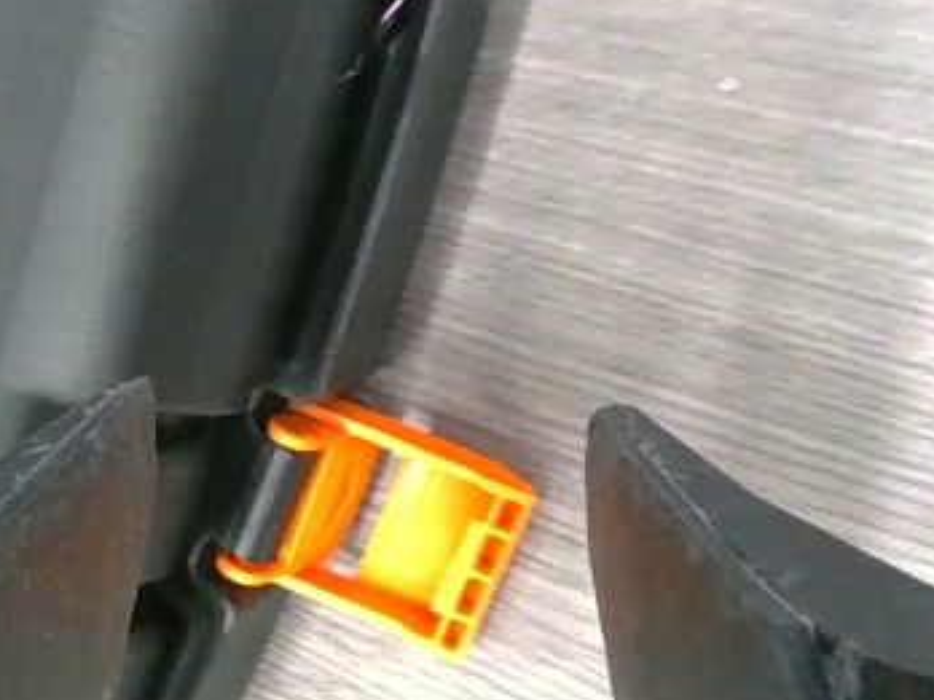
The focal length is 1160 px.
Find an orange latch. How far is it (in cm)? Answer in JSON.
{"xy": [454, 516], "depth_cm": 21.4}
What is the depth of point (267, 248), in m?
0.190
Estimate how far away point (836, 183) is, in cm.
19.0
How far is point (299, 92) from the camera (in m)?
0.186
